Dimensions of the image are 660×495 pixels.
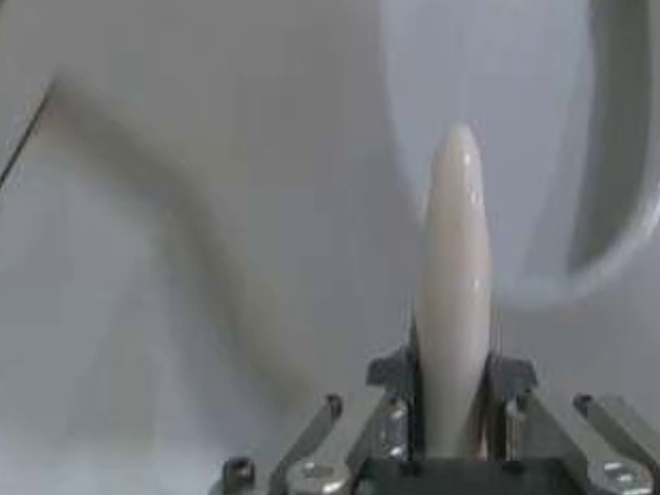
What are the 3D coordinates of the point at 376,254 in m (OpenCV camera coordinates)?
(0.020, 0.002, 0.296)

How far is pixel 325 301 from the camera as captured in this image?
0.979 ft

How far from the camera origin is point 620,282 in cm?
35.1

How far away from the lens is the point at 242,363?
0.998 feet

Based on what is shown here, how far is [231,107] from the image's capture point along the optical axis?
267 mm

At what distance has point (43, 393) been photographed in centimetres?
27.1

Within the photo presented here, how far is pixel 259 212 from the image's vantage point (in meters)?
0.281

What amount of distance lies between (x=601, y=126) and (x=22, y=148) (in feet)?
1.088

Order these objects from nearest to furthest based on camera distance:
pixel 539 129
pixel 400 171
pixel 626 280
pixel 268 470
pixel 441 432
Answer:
pixel 268 470 < pixel 441 432 < pixel 400 171 < pixel 626 280 < pixel 539 129

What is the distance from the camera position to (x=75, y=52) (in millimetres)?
251

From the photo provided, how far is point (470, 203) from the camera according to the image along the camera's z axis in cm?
20.0

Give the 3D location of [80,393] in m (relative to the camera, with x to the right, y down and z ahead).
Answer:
(-0.093, 0.040, 0.279)

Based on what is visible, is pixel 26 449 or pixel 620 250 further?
pixel 620 250

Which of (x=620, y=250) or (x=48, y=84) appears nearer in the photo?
(x=48, y=84)

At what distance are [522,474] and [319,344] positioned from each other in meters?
0.174

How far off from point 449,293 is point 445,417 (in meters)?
0.025

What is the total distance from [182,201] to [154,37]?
0.159 feet

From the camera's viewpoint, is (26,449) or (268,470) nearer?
(268,470)

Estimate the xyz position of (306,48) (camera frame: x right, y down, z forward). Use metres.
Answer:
(-0.009, -0.058, 0.267)

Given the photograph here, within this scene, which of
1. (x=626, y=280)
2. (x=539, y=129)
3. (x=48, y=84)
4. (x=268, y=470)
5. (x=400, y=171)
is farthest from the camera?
(x=539, y=129)

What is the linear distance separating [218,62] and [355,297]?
3.70 inches

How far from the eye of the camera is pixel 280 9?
10.30 inches

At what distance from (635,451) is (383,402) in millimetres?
56
